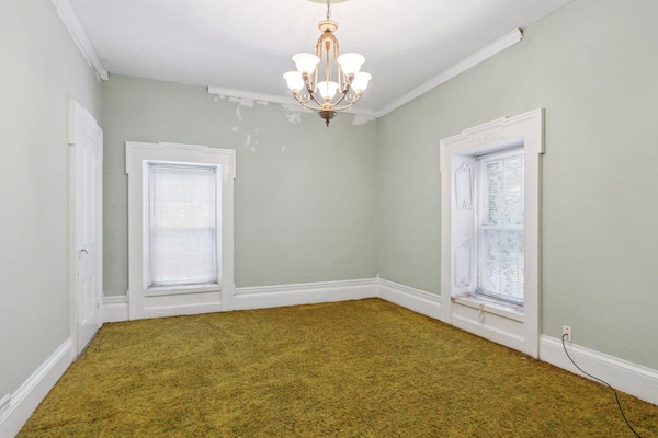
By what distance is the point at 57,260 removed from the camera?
8.05 feet

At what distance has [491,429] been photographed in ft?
5.95

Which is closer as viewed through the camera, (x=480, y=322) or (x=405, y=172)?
(x=480, y=322)

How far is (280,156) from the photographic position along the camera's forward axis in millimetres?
4564

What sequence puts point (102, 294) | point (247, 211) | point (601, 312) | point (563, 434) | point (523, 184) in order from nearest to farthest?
point (563, 434) → point (601, 312) → point (523, 184) → point (102, 294) → point (247, 211)

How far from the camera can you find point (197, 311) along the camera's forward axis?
413 cm

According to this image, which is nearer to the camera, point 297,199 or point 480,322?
point 480,322

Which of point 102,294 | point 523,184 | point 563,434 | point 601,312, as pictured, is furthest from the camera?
point 102,294

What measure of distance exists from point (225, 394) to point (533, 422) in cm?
180

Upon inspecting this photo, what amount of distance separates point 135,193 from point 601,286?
4.33 meters

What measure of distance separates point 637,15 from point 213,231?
4315 millimetres

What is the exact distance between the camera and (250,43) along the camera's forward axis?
3.18 meters

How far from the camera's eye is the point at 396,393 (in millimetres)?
2204

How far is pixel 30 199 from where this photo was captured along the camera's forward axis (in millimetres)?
2042

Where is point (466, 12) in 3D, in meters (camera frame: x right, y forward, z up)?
(1.06, 2.70, 1.59)

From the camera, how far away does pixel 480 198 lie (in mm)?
3725

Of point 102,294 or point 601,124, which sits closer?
point 601,124

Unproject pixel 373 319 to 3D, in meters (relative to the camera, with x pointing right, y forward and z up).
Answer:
(0.50, 3.91, -1.13)

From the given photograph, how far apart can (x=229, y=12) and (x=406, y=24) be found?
4.61 ft

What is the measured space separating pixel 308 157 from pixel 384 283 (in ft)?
6.69

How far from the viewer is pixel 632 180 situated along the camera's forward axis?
2194mm

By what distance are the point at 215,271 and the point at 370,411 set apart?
119 inches

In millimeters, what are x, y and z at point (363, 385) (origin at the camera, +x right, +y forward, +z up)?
(230, 2309, -1111)
